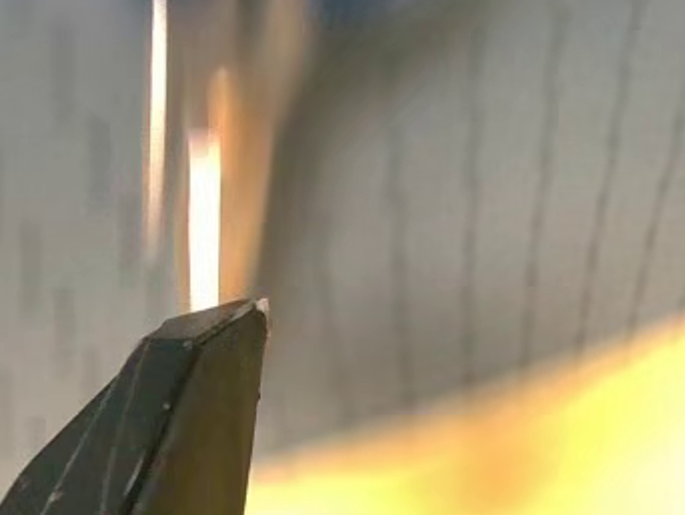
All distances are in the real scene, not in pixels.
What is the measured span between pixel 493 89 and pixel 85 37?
0.11 m

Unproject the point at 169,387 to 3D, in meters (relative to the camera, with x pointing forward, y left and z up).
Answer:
(0.077, 0.016, -0.012)

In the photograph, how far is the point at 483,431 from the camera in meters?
0.28

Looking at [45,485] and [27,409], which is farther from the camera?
[27,409]

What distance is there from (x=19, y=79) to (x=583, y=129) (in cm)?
15.8

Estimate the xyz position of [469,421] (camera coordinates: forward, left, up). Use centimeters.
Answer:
(28.8, -4.7, -6.1)

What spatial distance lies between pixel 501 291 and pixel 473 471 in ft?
0.21

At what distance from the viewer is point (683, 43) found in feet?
0.75

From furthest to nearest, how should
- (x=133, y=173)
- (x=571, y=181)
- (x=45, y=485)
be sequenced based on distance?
(x=571, y=181)
(x=133, y=173)
(x=45, y=485)

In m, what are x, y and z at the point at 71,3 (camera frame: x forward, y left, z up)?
(0.175, 0.057, 0.054)

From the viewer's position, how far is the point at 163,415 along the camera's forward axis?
0.242 feet

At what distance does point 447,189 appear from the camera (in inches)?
9.59

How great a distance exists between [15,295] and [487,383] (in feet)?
0.54

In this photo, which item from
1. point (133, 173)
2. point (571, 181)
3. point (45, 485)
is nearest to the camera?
point (45, 485)

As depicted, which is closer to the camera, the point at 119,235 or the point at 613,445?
the point at 119,235

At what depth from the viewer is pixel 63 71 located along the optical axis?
0.18 meters

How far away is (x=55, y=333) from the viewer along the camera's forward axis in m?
0.25

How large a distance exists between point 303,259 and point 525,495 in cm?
11.2

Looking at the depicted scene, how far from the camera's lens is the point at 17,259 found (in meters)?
0.22

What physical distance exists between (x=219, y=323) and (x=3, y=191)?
0.446 feet

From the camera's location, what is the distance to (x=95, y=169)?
0.21 m

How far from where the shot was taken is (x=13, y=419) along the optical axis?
26.9cm

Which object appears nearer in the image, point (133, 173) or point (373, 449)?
point (133, 173)
